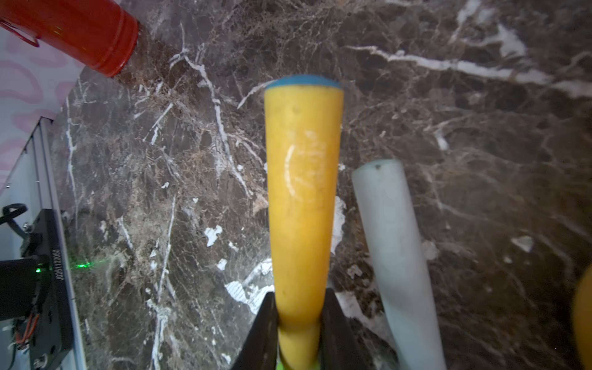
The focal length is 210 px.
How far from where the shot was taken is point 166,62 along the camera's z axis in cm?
24.3

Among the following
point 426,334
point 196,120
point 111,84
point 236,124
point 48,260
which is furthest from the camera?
point 111,84

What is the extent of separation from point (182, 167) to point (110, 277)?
0.459 ft

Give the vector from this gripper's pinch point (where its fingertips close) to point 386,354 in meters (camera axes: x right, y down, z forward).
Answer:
(0.047, 0.029, 0.010)

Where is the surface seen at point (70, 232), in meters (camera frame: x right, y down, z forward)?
(-0.297, 0.058, 0.275)

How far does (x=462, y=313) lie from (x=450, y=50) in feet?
0.423

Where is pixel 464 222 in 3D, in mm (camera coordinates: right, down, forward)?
(84, 17, 101)

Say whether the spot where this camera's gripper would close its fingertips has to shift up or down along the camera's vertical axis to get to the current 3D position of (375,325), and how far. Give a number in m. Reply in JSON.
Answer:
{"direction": "down", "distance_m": 0.018}

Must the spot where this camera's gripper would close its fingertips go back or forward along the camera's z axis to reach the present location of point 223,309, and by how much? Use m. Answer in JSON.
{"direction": "forward", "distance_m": 0.057}

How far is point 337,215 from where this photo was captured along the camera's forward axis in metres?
0.128

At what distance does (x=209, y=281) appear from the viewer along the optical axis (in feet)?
0.531

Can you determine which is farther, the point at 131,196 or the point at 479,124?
the point at 131,196

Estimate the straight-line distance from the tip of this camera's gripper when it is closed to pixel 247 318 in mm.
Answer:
67

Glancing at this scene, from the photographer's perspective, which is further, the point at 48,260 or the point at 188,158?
the point at 48,260

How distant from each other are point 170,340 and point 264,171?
0.494 ft

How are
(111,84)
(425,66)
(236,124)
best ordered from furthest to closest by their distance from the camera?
(111,84) → (236,124) → (425,66)

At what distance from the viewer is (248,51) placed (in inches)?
7.36

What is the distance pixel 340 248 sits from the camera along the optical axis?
124mm

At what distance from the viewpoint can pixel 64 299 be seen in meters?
0.244

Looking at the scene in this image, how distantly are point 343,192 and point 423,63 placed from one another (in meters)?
0.084

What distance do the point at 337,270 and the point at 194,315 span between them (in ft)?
0.399

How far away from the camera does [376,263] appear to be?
0.100 m

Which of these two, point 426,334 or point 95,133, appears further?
point 95,133

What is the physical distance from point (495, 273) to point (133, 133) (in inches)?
13.24

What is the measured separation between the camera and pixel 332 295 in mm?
87

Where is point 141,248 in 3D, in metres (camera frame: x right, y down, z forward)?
(-0.150, 0.058, 0.205)

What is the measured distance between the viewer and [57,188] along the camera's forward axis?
0.316 metres
